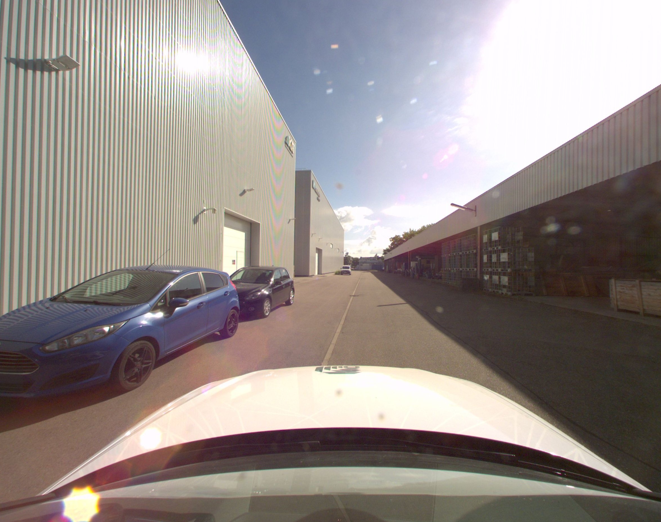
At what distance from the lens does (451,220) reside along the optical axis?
2173 cm

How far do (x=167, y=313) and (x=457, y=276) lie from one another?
2040 centimetres

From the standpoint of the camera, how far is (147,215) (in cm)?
944

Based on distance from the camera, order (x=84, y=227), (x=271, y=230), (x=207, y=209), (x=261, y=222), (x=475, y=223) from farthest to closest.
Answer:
(x=271, y=230) → (x=261, y=222) → (x=475, y=223) → (x=207, y=209) → (x=84, y=227)

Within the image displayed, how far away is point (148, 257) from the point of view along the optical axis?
944 cm

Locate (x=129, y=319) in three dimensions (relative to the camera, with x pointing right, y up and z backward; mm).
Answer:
(-2404, -698, -3289)

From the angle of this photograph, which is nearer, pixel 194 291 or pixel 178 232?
pixel 194 291

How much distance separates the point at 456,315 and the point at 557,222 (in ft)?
65.6

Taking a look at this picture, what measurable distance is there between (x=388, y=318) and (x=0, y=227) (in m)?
9.07

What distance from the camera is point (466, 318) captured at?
7.61 m

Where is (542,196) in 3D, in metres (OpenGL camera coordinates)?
(8.27, 2.50, -10.54)

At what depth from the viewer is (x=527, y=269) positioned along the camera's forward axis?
1359 cm

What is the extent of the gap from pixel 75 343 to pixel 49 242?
216 inches

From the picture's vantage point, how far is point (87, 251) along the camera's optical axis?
7.38 metres

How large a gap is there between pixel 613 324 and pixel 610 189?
10.1 meters

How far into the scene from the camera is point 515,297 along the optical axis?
12.0 metres

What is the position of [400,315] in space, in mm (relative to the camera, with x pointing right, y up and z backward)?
(2181, -1674, -8419)

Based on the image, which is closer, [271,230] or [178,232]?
[178,232]

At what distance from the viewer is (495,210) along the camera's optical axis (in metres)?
14.3

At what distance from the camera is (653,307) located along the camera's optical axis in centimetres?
722

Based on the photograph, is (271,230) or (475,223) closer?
(475,223)

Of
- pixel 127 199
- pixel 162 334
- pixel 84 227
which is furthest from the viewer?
pixel 127 199

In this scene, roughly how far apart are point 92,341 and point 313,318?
18.7 ft
